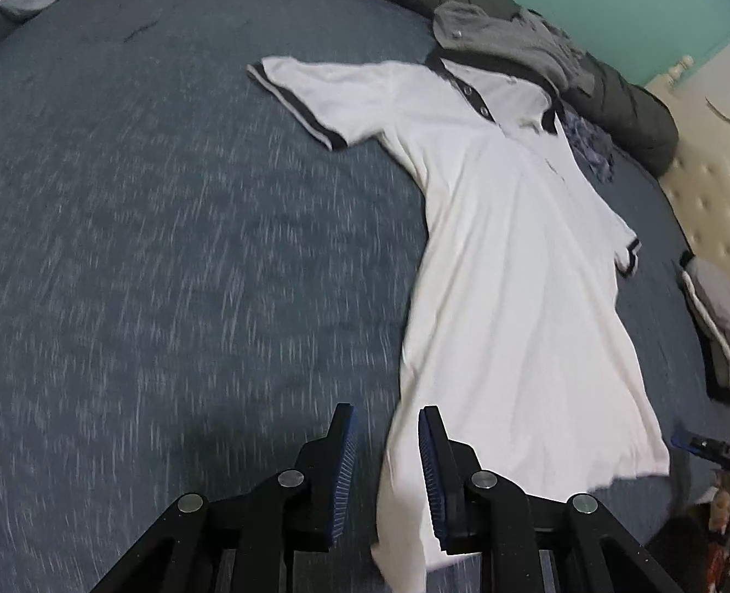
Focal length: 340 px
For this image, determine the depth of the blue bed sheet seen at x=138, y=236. ~18.6 cm
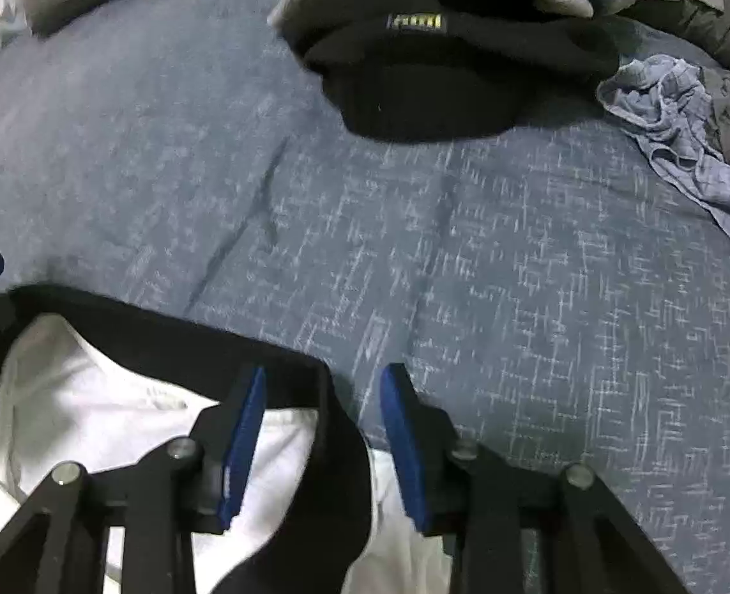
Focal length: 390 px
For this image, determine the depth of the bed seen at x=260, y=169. ~22.0 cm
